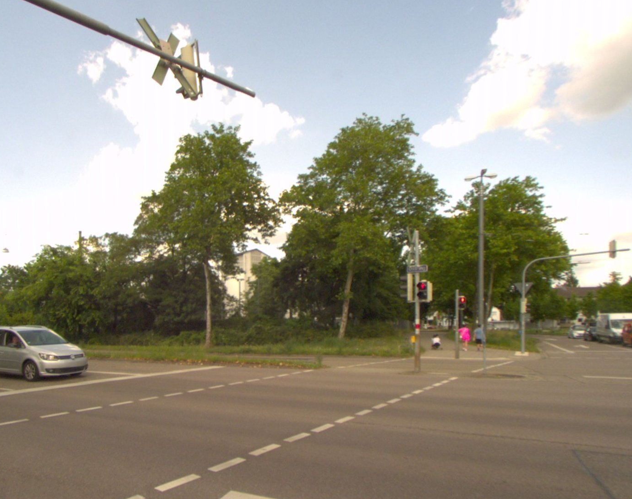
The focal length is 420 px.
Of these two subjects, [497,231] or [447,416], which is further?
[497,231]

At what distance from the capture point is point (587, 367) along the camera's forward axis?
18.0 m

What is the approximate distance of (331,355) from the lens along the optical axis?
22083 mm

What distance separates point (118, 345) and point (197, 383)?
79.1 ft

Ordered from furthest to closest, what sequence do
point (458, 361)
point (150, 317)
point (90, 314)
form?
1. point (150, 317)
2. point (90, 314)
3. point (458, 361)

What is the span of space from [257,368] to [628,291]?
146 ft

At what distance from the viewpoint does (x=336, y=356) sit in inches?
866

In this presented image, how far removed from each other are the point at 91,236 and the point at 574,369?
1334 inches

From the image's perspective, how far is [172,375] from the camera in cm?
1251

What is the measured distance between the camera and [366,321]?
3916 centimetres

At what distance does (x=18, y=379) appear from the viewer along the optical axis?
11.0 metres

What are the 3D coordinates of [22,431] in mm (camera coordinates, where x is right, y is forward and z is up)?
(-4710, 5517, -2848)

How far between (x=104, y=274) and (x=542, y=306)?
66.4 m

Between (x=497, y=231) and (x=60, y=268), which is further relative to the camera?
(x=497, y=231)

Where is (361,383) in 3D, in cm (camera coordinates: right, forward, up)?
(119, 1138, -361)

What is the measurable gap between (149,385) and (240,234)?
14.0 meters

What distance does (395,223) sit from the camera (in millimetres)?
26935

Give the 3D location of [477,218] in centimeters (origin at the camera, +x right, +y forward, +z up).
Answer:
(1214, 3805, 203)

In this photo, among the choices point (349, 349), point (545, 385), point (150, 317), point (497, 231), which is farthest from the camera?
point (497, 231)

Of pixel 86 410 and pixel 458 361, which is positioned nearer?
pixel 86 410

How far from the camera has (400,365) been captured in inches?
707

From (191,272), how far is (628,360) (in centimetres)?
2746

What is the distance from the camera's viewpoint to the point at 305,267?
34.4 metres
